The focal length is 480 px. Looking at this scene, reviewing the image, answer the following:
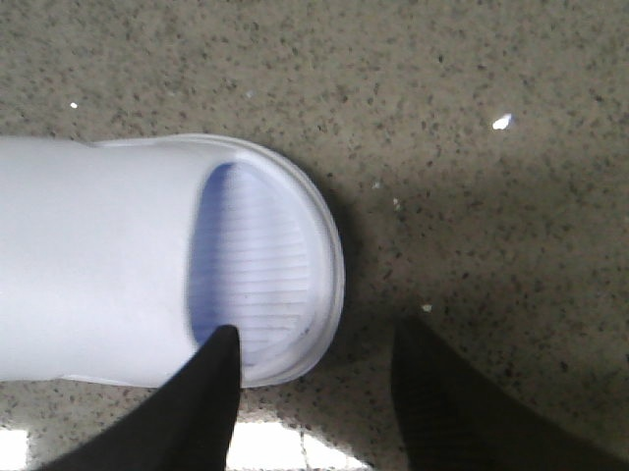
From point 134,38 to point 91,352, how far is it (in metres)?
0.155

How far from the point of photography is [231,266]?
0.177 meters

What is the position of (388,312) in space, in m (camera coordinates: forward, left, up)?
(0.181, -0.026, -0.033)

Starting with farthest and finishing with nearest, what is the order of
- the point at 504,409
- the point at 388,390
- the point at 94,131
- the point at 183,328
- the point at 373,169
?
the point at 94,131, the point at 373,169, the point at 388,390, the point at 183,328, the point at 504,409

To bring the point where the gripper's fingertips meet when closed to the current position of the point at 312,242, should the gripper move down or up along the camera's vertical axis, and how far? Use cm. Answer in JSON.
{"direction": "up", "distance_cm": 2.6}

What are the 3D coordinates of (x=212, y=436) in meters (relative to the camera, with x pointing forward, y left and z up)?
(0.086, 0.019, -0.037)

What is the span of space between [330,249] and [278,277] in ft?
0.076

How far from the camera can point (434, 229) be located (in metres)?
0.185

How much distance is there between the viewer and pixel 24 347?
154mm

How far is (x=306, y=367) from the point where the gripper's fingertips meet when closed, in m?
0.049

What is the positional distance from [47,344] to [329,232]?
0.319 feet

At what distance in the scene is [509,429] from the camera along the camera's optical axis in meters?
0.069

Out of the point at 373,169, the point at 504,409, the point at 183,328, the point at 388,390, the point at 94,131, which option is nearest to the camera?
the point at 504,409

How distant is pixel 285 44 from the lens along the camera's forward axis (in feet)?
0.714

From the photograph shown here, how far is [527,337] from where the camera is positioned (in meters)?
0.169

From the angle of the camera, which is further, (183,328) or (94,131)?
(94,131)

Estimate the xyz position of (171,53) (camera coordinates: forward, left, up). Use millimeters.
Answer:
(229, 69, 81)

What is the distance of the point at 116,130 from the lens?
22.5 centimetres

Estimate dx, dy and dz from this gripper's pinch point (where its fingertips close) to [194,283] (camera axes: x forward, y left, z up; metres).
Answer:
(0.045, 0.042, 0.012)

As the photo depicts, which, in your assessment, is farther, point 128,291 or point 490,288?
point 490,288

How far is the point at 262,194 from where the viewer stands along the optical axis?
18.1cm

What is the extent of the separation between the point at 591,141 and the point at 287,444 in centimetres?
15.9

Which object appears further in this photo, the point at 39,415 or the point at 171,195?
the point at 39,415

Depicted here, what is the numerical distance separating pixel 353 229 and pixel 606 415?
106mm

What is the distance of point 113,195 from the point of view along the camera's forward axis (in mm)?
163

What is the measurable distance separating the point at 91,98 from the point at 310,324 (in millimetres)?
159

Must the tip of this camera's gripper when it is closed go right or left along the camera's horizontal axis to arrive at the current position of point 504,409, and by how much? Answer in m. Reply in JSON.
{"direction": "right", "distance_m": 0.028}
